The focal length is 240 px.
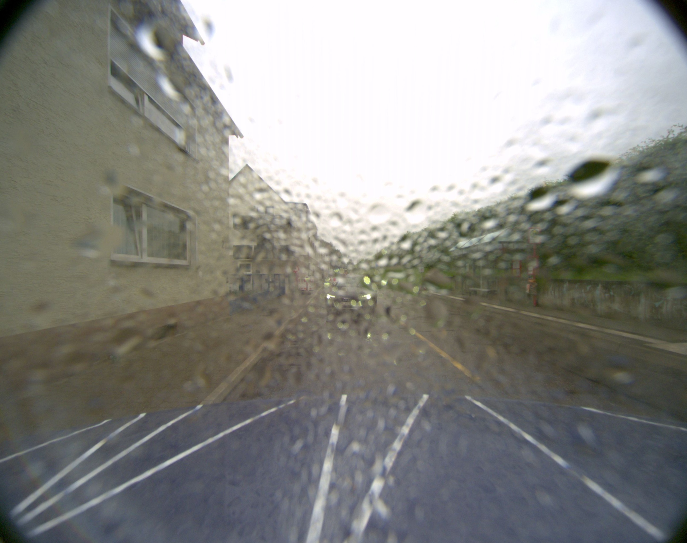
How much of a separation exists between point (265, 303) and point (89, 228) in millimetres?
9705

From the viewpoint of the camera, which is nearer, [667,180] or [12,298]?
[12,298]

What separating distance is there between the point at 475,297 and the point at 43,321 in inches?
595

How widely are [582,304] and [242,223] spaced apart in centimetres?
2408

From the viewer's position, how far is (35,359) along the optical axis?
2996 millimetres

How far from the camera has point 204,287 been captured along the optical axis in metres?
6.88

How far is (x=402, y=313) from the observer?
953 cm

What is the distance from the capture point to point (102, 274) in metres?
3.85

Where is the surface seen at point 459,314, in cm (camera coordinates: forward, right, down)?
(959, 456, 159)

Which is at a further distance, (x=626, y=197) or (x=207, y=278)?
(x=626, y=197)

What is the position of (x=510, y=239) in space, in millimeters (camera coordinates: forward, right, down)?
(9803, 6710, -1401)

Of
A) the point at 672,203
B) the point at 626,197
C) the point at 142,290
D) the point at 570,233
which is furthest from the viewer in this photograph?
the point at 570,233

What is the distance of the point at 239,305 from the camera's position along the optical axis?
9587mm

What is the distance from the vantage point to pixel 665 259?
7243mm

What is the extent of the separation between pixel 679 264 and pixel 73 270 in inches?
544

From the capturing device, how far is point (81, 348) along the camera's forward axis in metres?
3.55

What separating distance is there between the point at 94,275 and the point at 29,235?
3.05ft

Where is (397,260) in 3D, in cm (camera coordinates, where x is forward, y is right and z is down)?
(3937, 859, -217)

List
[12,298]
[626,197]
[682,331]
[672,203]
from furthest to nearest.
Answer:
[626,197] > [672,203] > [682,331] > [12,298]

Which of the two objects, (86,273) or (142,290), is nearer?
(86,273)

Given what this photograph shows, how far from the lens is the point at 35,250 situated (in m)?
3.02

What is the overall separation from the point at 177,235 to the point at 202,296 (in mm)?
1736

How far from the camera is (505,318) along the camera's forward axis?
7.94 metres
